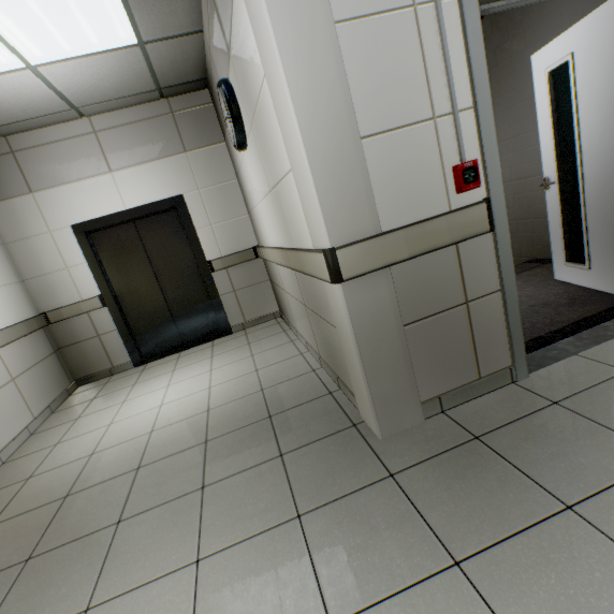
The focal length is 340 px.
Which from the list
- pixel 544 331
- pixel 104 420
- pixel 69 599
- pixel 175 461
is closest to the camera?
pixel 69 599

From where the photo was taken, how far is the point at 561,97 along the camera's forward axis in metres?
2.95

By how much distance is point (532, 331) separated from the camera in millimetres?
2737

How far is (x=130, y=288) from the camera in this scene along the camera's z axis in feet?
16.0

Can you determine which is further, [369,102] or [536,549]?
[369,102]

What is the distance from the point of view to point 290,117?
5.32 feet

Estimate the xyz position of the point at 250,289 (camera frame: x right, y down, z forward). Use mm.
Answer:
(-862, -269, 5188)

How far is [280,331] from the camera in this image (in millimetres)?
4640

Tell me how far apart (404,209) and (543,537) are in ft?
4.93

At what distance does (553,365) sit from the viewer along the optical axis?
224cm

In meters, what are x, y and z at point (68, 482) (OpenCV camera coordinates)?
(-1.79, 1.31, 2.50)

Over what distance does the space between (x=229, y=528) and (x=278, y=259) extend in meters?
2.23

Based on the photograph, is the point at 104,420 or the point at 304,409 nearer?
the point at 304,409

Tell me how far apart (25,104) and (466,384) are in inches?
196

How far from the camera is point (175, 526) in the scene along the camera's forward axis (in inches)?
70.8

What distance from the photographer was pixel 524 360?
217 cm

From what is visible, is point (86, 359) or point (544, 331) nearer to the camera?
point (544, 331)

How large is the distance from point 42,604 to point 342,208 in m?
2.36

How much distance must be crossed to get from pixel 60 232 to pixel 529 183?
19.5 feet

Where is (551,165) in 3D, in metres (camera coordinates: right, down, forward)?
(2.24, -1.30, 3.24)

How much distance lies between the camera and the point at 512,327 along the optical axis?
82.6 inches

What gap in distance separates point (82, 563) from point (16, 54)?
386cm

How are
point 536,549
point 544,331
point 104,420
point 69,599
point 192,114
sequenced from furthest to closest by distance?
point 192,114 → point 104,420 → point 544,331 → point 69,599 → point 536,549
